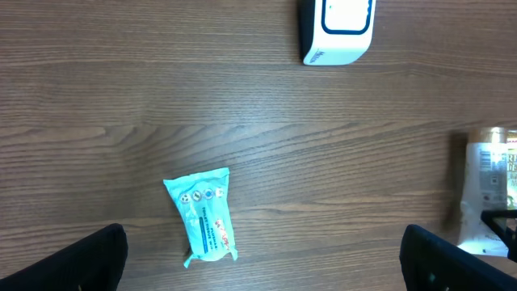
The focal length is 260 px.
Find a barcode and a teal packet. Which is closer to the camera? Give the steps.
Barcode: pixel (485, 160), depth ≈ 42.2 cm
Teal packet: pixel (198, 190), depth ≈ 35.0 cm
Depths: 35.0 < 42.2
Closer to the camera: teal packet
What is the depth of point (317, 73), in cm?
41.5
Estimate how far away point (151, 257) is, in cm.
35.3
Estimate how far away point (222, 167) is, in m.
0.378
